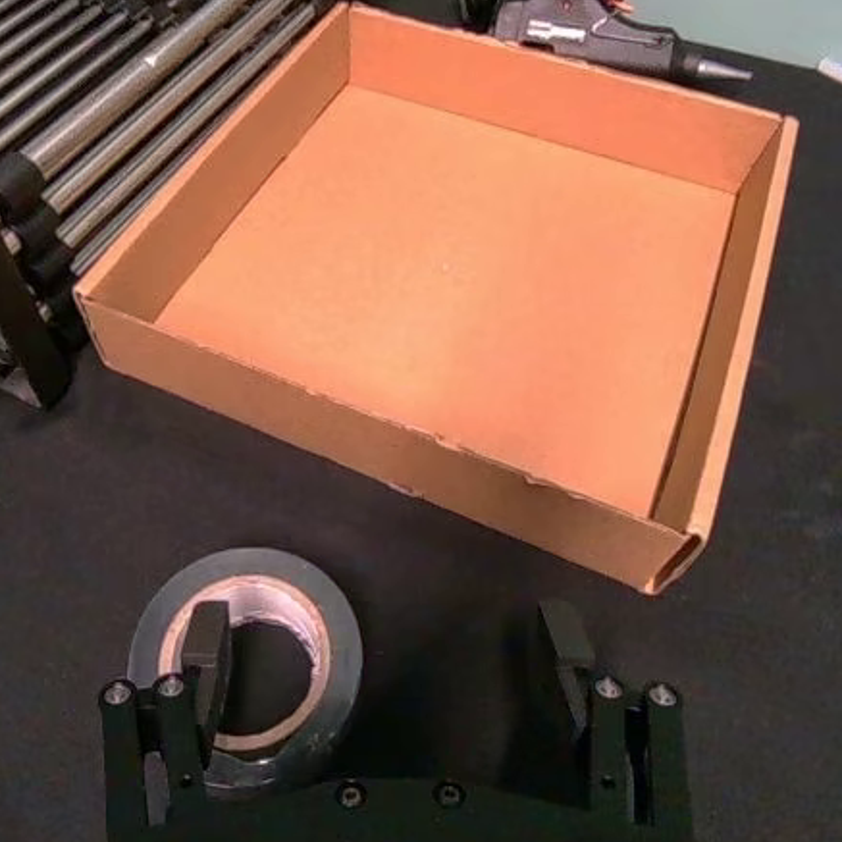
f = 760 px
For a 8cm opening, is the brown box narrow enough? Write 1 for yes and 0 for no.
0

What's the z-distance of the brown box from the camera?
roughly 30cm

